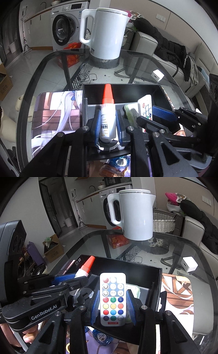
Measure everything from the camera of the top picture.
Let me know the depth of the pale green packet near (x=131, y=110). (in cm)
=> The distance between the lens and the pale green packet near (x=131, y=110) is 17.9 cm.
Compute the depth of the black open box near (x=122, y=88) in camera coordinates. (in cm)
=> The camera sees the black open box near (x=122, y=88) at a depth of 16.2 cm.
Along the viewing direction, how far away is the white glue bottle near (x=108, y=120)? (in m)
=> Measured from the camera, the white glue bottle near (x=108, y=120) is 0.107 m away.
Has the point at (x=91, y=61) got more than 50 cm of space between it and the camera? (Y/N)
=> N.
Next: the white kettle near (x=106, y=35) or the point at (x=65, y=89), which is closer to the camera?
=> Of the white kettle near (x=106, y=35) and the point at (x=65, y=89), the camera is closer to the point at (x=65, y=89).
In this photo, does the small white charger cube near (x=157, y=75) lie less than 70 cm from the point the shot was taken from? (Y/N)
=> Y.
